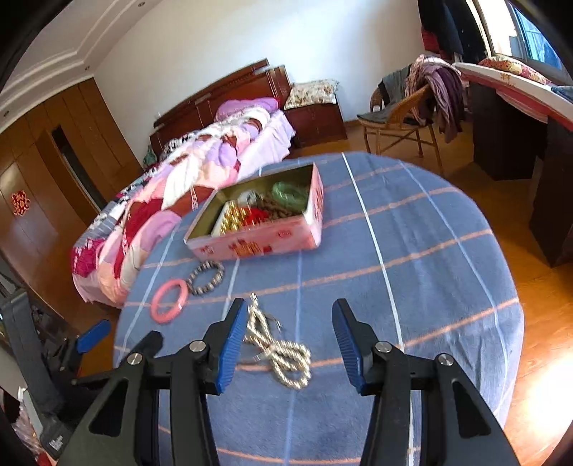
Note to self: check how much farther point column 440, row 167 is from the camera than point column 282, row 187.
70.9 centimetres
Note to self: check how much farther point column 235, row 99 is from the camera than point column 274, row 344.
172.2 centimetres
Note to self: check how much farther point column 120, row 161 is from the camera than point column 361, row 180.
215.5 centimetres
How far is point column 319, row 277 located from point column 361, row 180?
18.3 centimetres
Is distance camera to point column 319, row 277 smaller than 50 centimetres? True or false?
true
